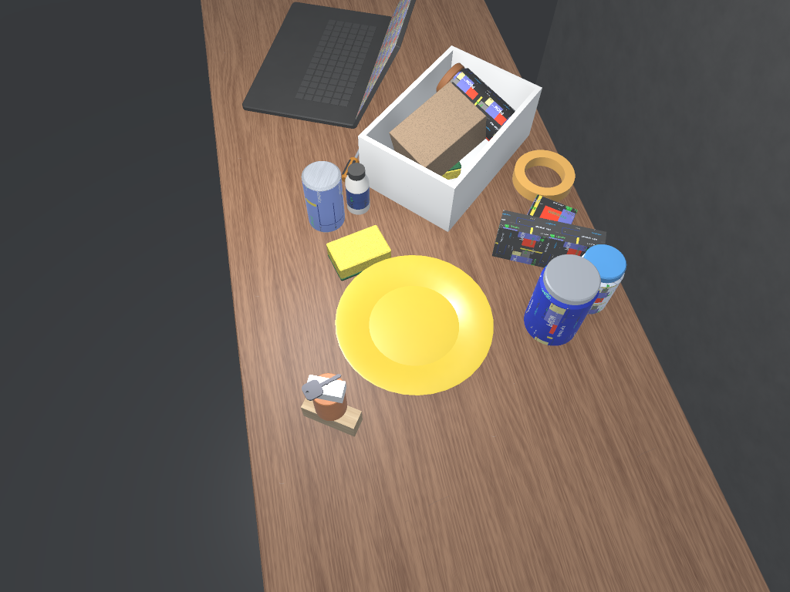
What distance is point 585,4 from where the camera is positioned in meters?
1.57

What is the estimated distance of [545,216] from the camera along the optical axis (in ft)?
3.59

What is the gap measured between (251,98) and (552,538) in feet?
3.26

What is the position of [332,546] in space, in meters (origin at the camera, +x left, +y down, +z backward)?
(0.085, 0.343, -0.836)

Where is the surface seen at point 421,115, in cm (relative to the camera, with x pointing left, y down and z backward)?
(-4.7, -31.9, -107.7)

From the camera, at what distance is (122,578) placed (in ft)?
4.80

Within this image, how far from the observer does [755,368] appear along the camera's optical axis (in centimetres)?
119.7

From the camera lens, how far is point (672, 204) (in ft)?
4.48

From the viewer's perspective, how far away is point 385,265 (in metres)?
1.05

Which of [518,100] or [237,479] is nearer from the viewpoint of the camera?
[518,100]

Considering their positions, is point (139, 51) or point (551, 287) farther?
point (139, 51)

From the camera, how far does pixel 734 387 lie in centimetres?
127.0

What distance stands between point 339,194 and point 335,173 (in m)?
0.04

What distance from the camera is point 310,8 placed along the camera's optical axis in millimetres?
1411

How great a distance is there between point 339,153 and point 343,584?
773mm

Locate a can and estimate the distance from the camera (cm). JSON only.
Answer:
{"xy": [323, 196], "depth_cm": 101.2}

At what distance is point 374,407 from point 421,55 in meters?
0.82

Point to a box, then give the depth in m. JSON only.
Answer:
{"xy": [541, 239], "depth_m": 1.006}
